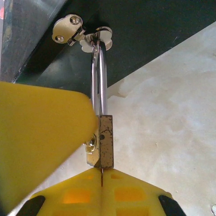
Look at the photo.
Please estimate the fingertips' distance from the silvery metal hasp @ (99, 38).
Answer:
78 millimeters.
